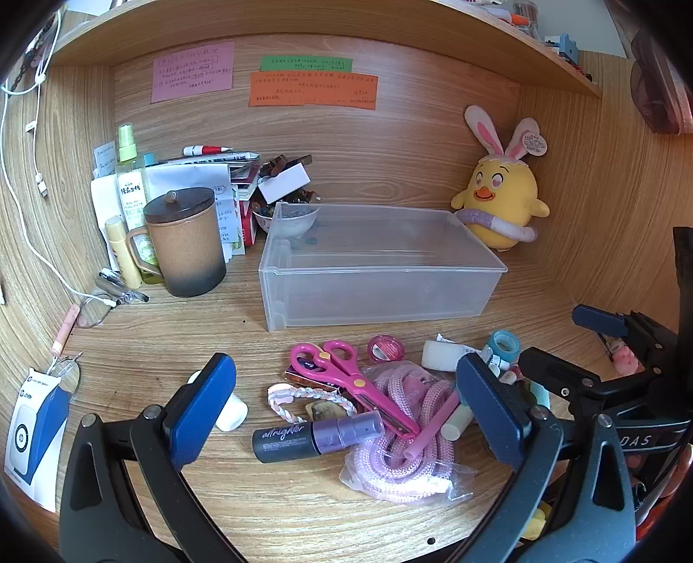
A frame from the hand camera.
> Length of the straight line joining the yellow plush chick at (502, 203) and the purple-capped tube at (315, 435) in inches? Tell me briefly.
approx 16.9 inches
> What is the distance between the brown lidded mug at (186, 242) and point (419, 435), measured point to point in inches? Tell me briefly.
~11.1 inches
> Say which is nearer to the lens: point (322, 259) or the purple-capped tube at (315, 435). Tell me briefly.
It's the purple-capped tube at (315, 435).
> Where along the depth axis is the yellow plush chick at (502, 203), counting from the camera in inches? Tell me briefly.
Its depth is about 14.9 inches.
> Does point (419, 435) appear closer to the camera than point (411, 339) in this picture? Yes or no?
yes
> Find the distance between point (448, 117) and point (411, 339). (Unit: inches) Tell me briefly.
roughly 16.3 inches
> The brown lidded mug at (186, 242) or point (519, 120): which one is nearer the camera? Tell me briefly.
The brown lidded mug at (186, 242) sits closer.
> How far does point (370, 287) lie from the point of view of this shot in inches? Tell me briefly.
Somewhere near 9.7 inches.
